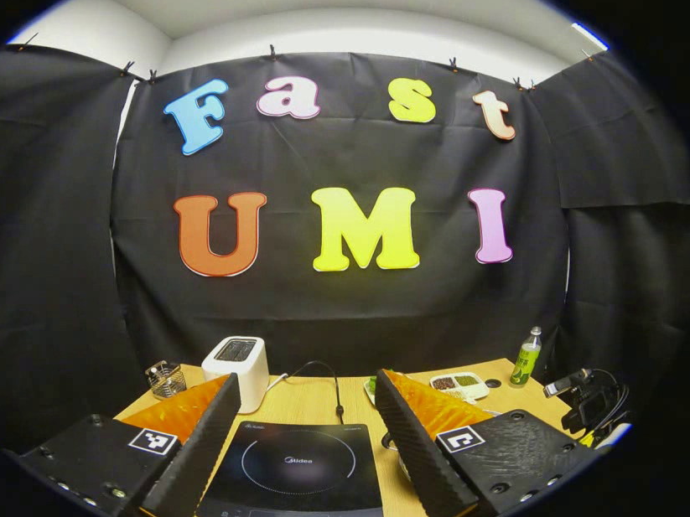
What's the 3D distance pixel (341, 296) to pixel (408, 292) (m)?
0.210 metres

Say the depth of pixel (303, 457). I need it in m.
0.341 metres

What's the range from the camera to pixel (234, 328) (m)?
0.761 metres

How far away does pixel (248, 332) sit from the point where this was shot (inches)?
30.2 inches

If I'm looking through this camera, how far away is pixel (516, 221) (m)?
0.827 metres

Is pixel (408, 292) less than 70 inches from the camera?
yes

